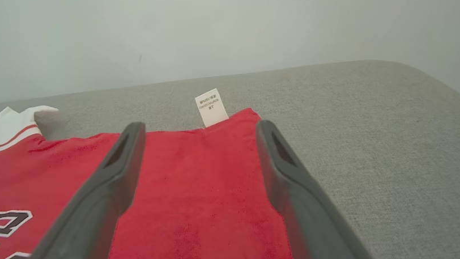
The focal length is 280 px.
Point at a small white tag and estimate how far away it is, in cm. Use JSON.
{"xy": [211, 108], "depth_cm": 27.3}
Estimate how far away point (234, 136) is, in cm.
25.9
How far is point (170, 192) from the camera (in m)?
0.23
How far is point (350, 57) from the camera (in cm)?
60.0
